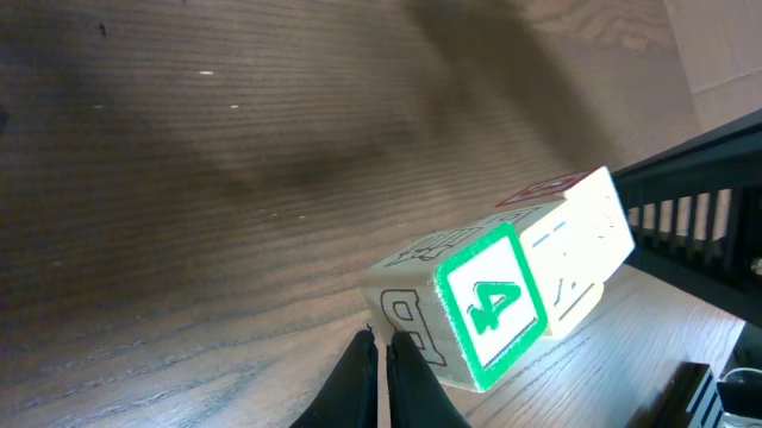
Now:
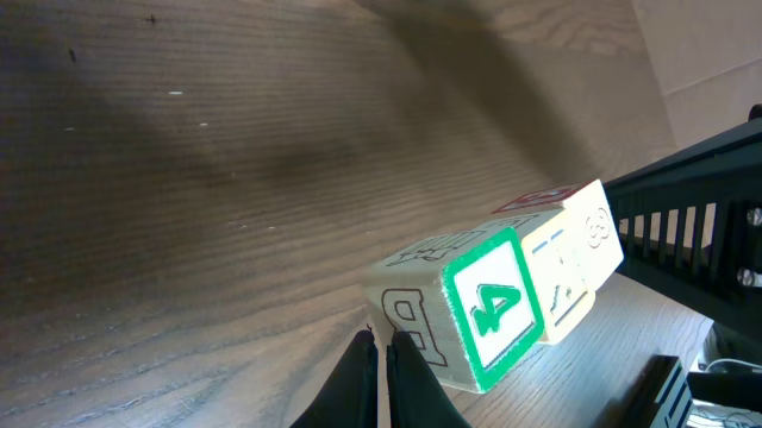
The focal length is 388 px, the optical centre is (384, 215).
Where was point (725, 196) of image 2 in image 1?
moved
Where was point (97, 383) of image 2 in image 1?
[122, 375]
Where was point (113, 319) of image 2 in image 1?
[140, 308]
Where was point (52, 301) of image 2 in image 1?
[78, 287]
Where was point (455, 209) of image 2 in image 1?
[486, 204]
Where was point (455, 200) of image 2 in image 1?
[486, 194]
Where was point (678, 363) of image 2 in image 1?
[709, 371]
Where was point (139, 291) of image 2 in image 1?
[167, 280]
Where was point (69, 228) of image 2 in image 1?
[96, 211]
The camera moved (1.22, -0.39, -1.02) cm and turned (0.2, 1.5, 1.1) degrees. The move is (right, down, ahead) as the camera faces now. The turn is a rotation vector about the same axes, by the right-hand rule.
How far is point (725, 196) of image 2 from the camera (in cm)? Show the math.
Match in image 1: it moved, so can't triangulate
Estimated depth ≈ 11.9 cm
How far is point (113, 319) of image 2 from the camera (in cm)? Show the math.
Match in image 1: (140, 308)
Lens distortion: small
Without the rotation = (140, 308) rotated by (-0.2, -1.5, -1.1) degrees = (127, 316)
Parallax in x = 127 − 113 = 14 px
Pixels from centre = 127 − 384 = -257 px
Depth = (focal length × move right − pixels from centre × move ahead) / parallax = (388 × 1.22 − (-257) × (-1.02)) / 14 = (473.36 − 262.14) / 14 = 211.22 / 14 = 15.1 cm
